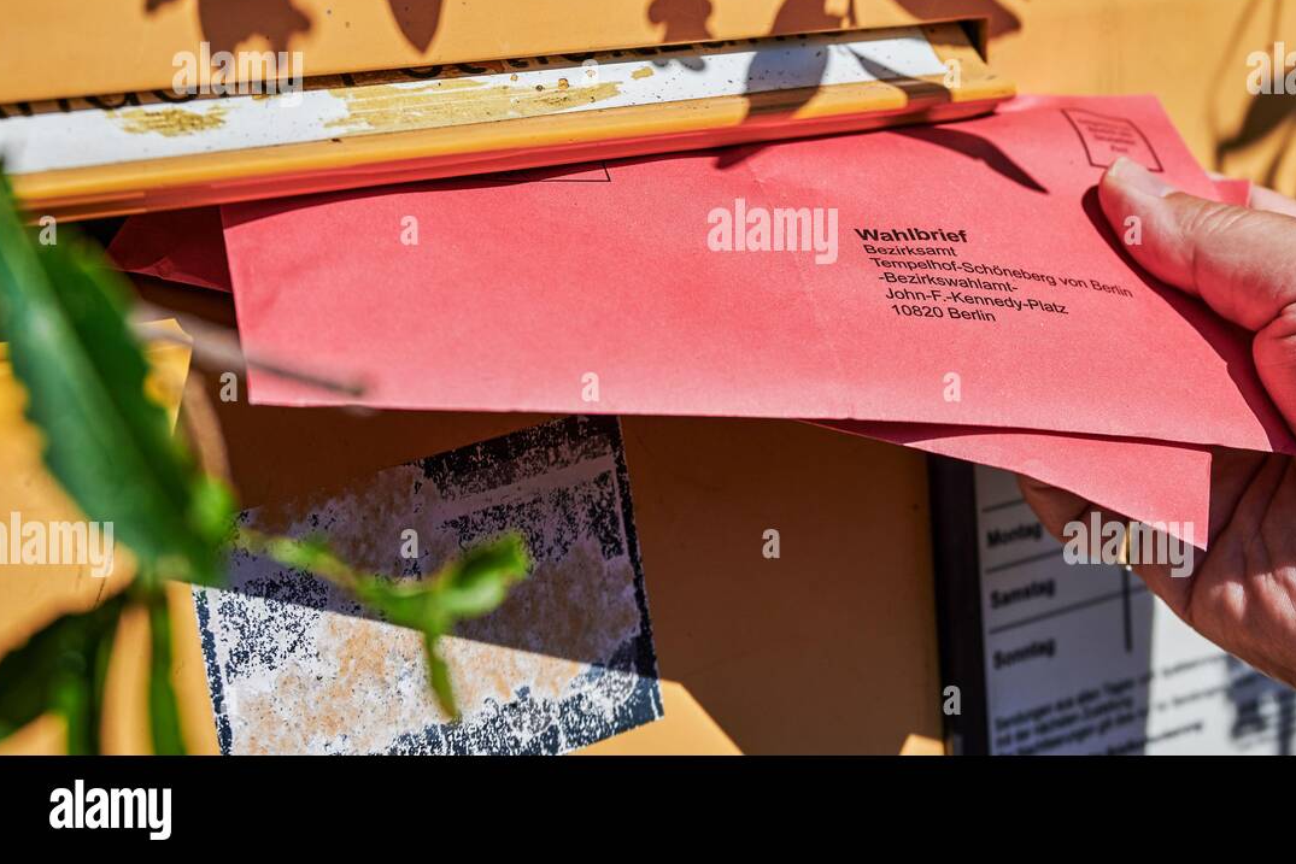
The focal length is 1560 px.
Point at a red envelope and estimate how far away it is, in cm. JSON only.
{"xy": [772, 287], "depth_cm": 34.0}
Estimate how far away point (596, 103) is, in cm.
35.5
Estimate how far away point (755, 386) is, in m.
0.321
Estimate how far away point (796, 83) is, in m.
0.376
